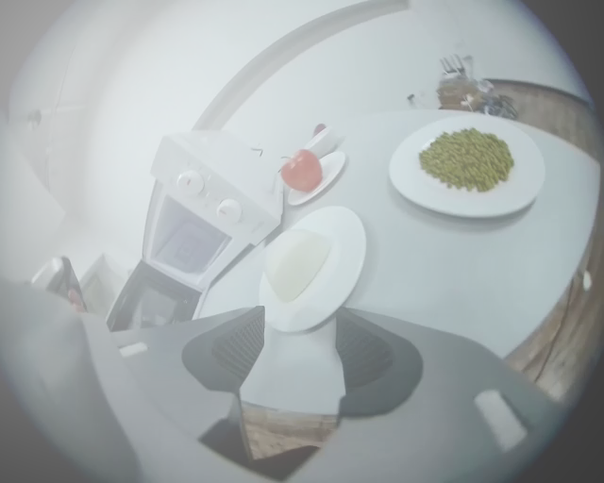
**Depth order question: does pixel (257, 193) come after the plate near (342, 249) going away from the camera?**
yes

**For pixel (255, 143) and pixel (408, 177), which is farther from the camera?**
Pixel (255, 143) lies farther out.

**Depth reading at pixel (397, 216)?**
Approximately 12.5cm.

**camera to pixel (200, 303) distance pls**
Estimated at 40.9cm.

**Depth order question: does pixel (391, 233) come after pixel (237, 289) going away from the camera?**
no

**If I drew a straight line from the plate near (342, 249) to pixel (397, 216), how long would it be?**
Roughly 6.6cm.

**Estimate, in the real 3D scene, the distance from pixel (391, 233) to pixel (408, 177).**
Estimated: 6.3cm.

